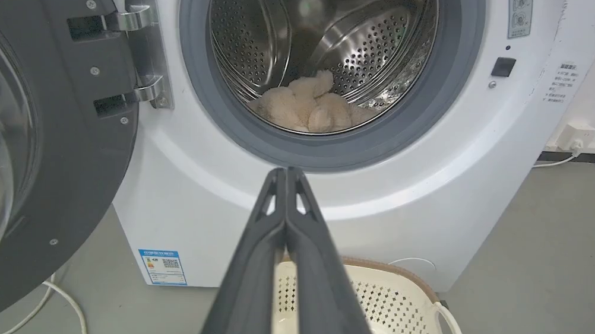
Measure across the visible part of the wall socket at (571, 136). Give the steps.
Physical size ≈ 10.9 cm
Edge pixels: (559, 136), (592, 138)
Apparent size = √((592 − 559)² + (138 − 136)²) = 33 px
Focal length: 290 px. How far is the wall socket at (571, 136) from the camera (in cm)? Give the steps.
Depth = focal length × physical size ÷ apparent size = 290 × 10.9 ÷ 33 = 95.8 cm
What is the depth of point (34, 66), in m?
0.233
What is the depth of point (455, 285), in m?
0.628
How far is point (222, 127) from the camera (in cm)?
38.3
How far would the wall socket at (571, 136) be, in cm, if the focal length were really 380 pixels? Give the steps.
Depth = focal length × physical size ÷ apparent size = 380 × 10.9 ÷ 33 = 125.5 cm
